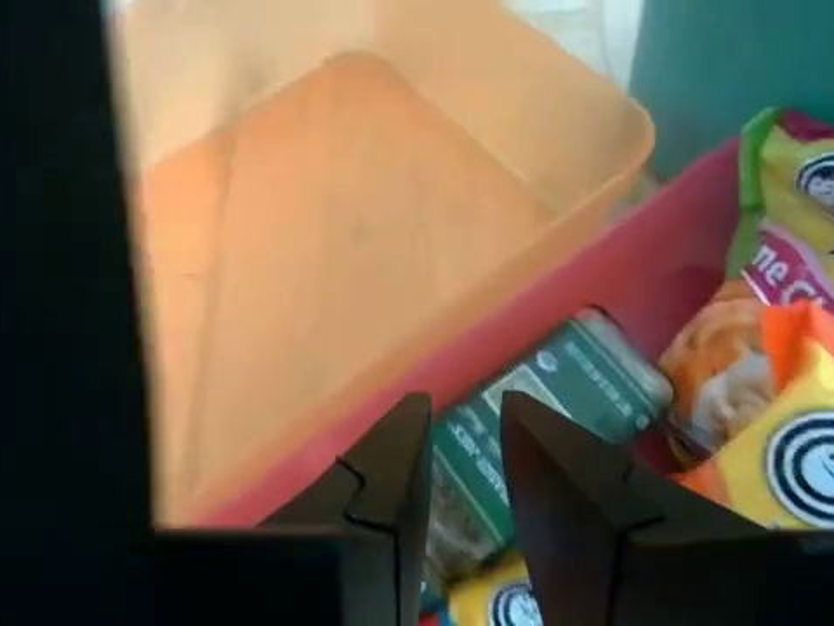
Relative to the gripper, the green packet at 562,392 is on the right.
The approach-axis offset between the TCP and the green packet at 562,392 is 4.7 centimetres.
